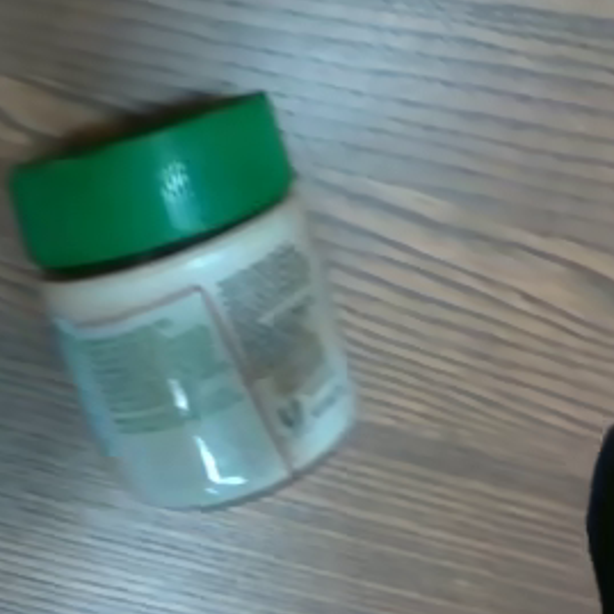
**Question:** Can you estimate how wide the green lid at (133, 195) actually is?
**Answer:** about 0.023 m

**Question:** Work out how far the green lid at (133, 195) is from the camera's viewpoint.
**Answer:** about 0.154 m

**Question:** How long would the green lid at (133, 195) be if I held it up to a ruler?
**Answer:** about 0.063 m

